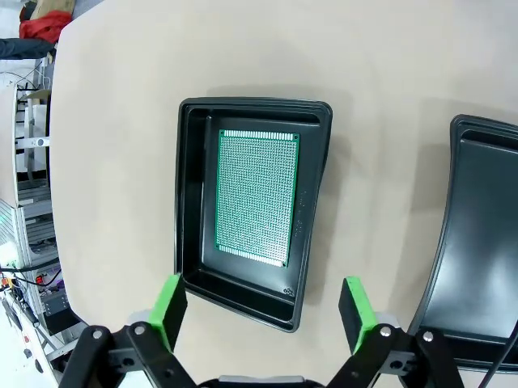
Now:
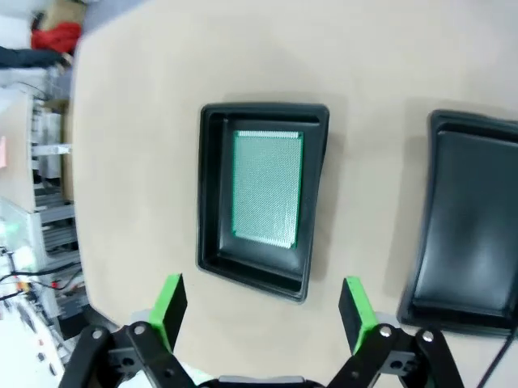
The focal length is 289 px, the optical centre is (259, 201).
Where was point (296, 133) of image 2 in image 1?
[291, 135]
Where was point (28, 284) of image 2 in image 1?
[13, 281]
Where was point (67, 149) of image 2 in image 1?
[49, 142]
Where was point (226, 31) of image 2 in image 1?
[213, 15]
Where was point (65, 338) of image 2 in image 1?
[51, 334]
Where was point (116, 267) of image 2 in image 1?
[95, 273]
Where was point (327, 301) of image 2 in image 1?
[323, 327]
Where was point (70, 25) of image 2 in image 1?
[60, 13]
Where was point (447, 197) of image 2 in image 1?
[464, 215]
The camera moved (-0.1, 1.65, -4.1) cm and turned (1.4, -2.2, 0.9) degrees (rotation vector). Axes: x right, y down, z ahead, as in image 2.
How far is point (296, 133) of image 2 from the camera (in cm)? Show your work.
Same point in image 1: (291, 135)
Lens distortion: small
Without the rotation = (291, 135) rotated by (-1.4, 2.2, -0.9) degrees = (301, 142)
Disparity in y = 142 - 133 = 9 px, too small to triangulate
Depth by eye ≈ 27.8 cm
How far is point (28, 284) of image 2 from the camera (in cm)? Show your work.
Same point in image 1: (13, 281)
Lens distortion: too large to triangulate
Depth by eye ≈ 120.8 cm
